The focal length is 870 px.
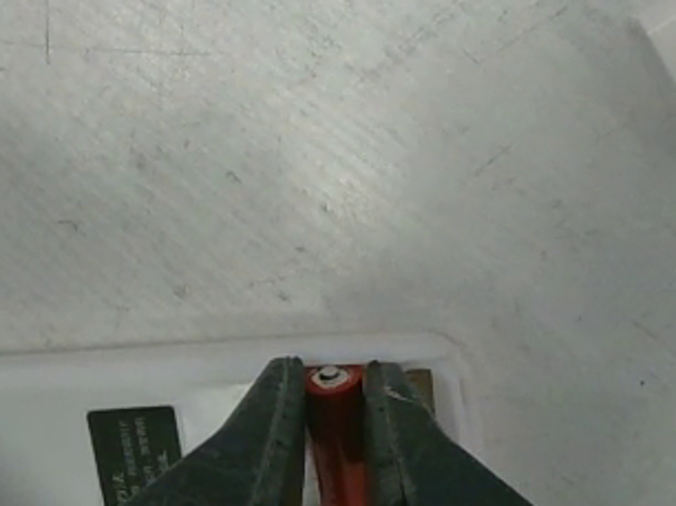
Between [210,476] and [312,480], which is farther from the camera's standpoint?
[312,480]

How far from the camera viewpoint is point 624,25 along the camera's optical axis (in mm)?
137

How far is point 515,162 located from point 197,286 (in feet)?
0.207

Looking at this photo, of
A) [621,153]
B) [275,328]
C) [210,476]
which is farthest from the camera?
[275,328]

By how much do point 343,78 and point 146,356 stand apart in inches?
2.47

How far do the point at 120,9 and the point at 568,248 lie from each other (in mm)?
88

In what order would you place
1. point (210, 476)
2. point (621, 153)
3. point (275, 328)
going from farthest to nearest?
point (275, 328), point (621, 153), point (210, 476)

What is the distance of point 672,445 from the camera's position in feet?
0.502

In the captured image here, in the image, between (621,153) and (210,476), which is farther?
(621,153)

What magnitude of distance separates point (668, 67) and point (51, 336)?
0.125 meters

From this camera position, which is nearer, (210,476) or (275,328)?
(210,476)

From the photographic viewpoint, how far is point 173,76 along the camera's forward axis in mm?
155

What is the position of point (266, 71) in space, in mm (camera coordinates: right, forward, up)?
(-12, 151, 31)

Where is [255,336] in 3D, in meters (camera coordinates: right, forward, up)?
(-0.016, 0.165, -0.016)

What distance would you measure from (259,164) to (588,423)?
0.075 metres

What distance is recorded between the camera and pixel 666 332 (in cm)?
14.8

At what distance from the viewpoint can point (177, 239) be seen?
16.3 cm

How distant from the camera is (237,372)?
0.513ft

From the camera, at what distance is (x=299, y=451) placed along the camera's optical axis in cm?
12.0

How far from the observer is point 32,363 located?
16.6 centimetres

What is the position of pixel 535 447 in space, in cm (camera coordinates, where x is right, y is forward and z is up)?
(3.6, 15.9, -3.6)

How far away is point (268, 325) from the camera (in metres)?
0.164

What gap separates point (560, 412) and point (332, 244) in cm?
5.1
